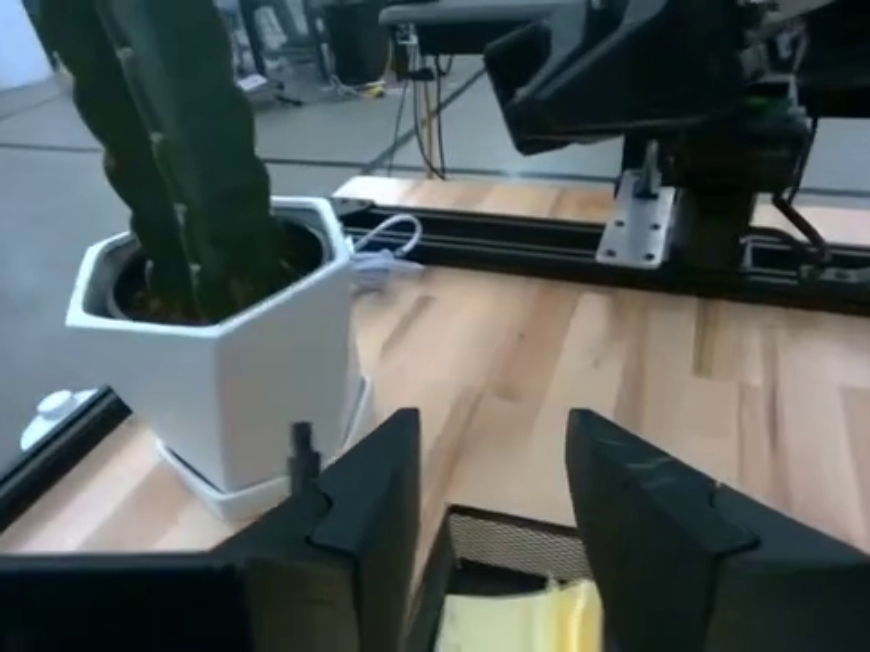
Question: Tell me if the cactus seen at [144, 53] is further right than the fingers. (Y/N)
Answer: N

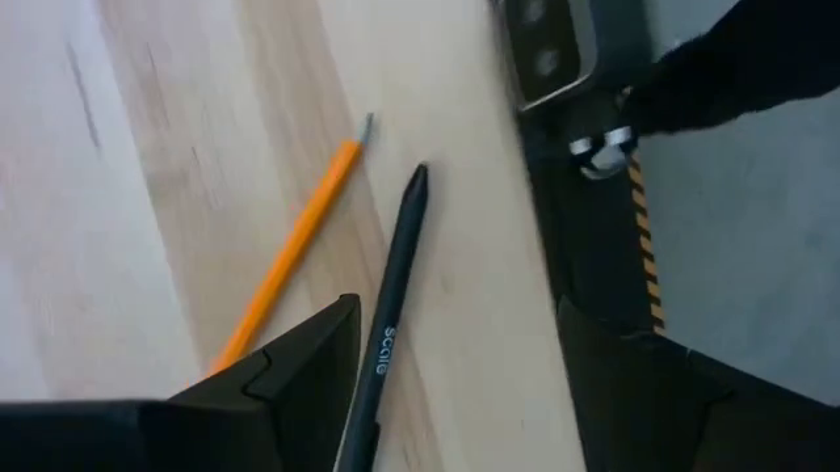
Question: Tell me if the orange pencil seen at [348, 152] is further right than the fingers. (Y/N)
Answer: N

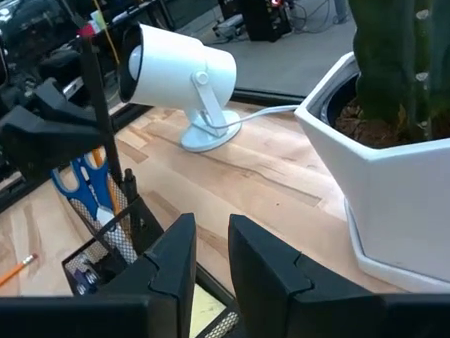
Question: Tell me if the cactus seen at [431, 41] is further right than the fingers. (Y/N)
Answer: Y

